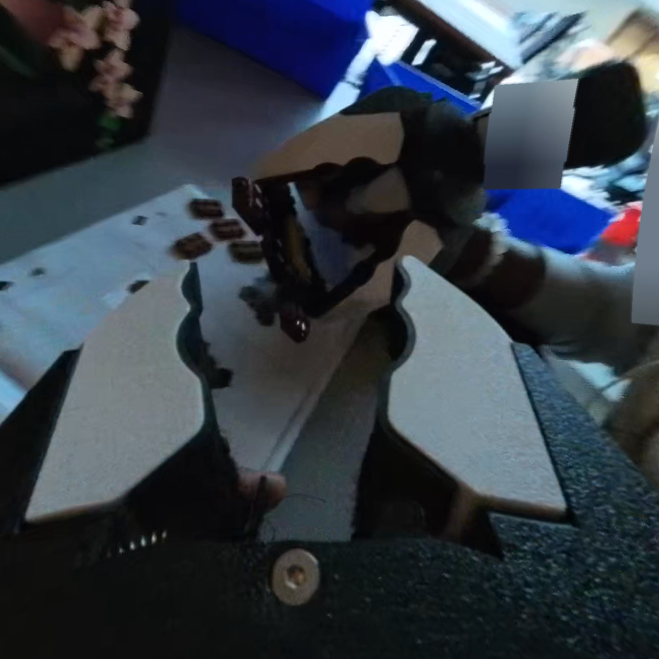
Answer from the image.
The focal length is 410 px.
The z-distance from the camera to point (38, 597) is 52mm.
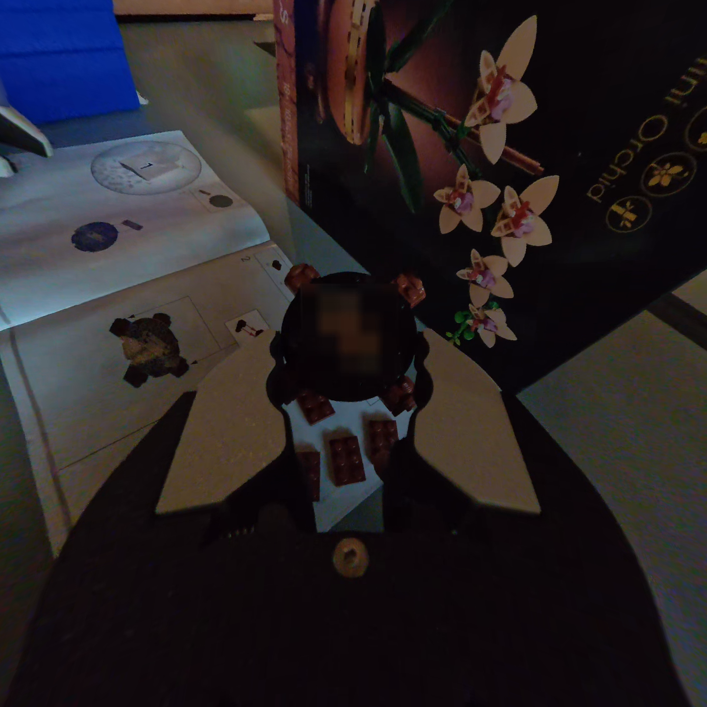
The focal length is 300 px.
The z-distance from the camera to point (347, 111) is 176mm.
